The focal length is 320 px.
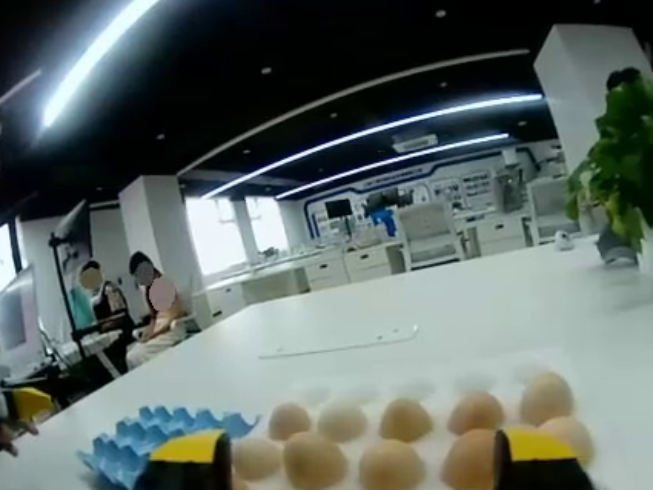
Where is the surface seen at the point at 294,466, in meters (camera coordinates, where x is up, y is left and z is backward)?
(-0.146, 0.026, -0.179)

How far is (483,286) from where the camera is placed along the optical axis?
642 millimetres

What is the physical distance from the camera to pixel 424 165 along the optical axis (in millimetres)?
5515

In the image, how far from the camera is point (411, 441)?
19.0 centimetres

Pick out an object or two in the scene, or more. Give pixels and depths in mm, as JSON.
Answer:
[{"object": "blue egg tray", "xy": [143, 438], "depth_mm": 283}]

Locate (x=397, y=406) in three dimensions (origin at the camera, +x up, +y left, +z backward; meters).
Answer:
(-0.117, -0.050, -0.210)

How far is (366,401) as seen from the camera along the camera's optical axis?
10.50 inches

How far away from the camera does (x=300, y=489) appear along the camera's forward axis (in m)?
0.169

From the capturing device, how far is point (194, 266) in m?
4.687

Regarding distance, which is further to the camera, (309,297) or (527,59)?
(527,59)

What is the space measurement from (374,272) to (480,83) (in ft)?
11.009

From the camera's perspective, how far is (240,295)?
3.356 meters

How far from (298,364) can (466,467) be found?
1.295ft

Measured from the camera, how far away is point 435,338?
0.448m

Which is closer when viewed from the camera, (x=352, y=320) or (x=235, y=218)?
(x=352, y=320)

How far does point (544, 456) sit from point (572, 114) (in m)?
3.633

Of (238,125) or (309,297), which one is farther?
(238,125)

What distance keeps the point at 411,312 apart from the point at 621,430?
0.478m
